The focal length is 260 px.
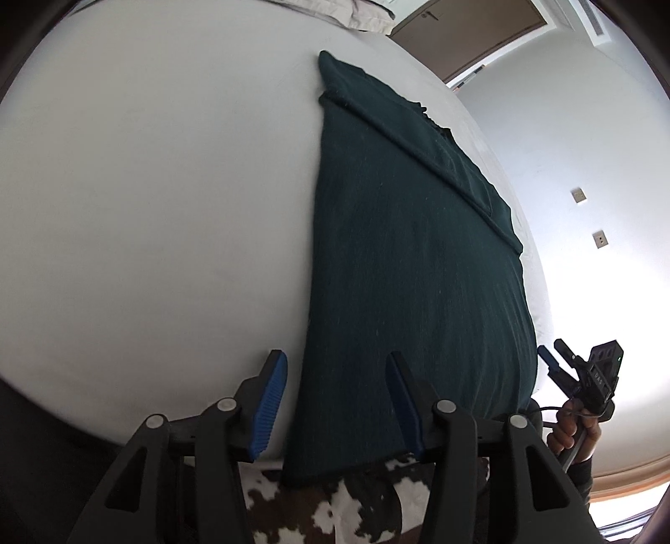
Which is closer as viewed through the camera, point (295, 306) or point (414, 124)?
point (295, 306)

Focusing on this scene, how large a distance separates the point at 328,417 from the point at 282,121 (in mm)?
218

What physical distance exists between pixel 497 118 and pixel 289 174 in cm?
253.2

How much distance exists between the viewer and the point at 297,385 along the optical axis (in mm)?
124

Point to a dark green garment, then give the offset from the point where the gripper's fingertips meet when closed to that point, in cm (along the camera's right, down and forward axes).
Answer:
(401,260), offset (5.0, -5.6, 5.6)

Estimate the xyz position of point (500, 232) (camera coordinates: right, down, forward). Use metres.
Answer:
(0.305, -0.104, 0.393)

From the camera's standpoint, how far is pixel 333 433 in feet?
0.408

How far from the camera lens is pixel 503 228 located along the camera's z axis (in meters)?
0.411

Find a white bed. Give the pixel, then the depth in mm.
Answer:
(146, 209), 99 mm

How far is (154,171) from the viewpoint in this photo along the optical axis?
10.5cm

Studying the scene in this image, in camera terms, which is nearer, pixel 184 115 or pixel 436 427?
pixel 436 427

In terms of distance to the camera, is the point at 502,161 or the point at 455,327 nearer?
the point at 455,327

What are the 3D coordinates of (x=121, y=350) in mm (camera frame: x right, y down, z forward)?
(-92, 27, 78)

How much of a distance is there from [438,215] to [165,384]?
0.271 m

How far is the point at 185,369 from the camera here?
94 mm

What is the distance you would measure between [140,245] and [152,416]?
0.257ft

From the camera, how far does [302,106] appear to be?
19.9 centimetres

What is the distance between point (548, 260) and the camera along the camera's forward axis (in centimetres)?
118.6

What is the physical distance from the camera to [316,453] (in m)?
0.116
